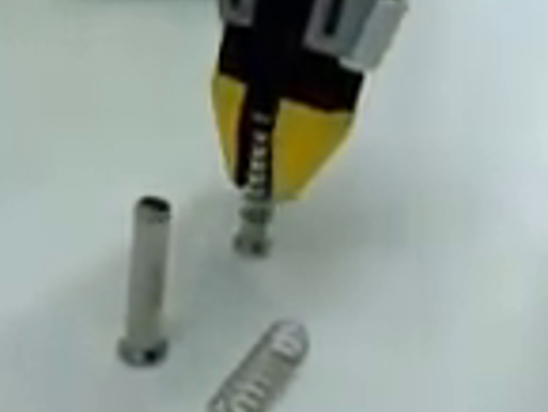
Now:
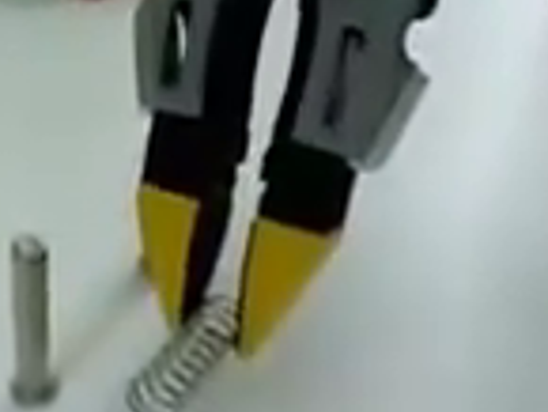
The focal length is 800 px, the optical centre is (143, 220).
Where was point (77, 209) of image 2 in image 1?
[177, 190]
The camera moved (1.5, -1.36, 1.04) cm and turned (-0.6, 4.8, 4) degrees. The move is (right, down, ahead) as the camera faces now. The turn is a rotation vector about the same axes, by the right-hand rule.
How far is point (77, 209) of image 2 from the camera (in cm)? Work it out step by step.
In image 1: (177, 190)
Lens distortion: small
With the camera's turn undone = (177, 190) rotated by (0.6, -4.8, -4) degrees = (108, 182)
Shift in x = 108 - 77 = 31 px
Pixels from centre = 108 - 143 = -35 px
Depth = (focal length · move right - pixels from centre · move ahead) / shift = (800 · 1.5 - (-35) · 1.04) / 31 = (1200 - (-36.4)) / 31 = 1236.4 / 31 = 39.9 cm
